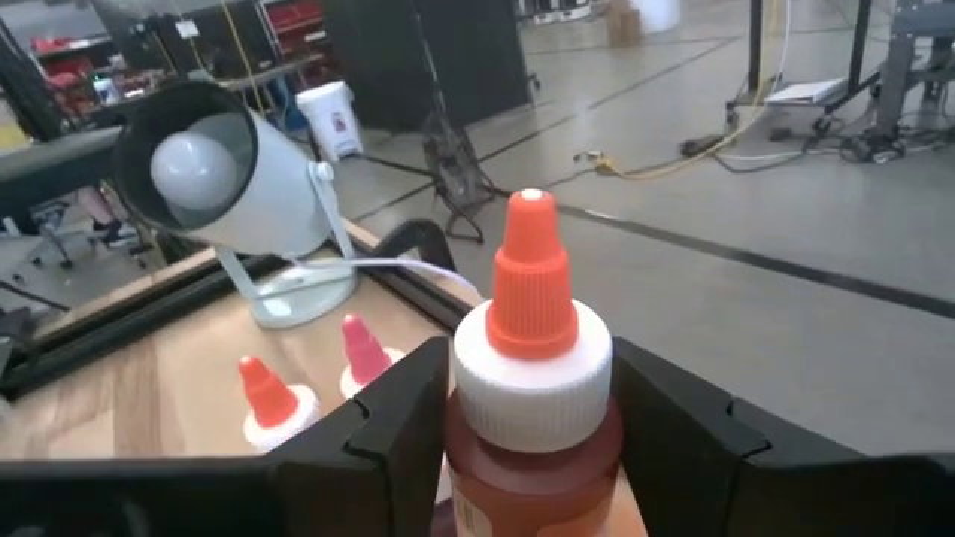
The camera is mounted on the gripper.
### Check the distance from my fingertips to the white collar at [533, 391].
3.1 cm

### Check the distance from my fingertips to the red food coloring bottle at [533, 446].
2.8 cm

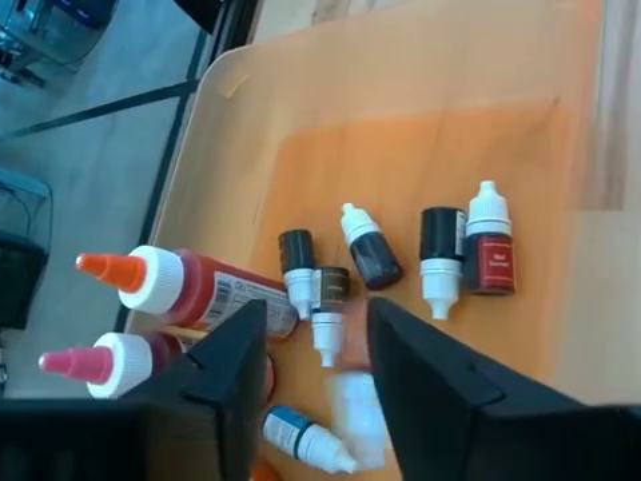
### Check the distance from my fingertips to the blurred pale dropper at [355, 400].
11.2 cm

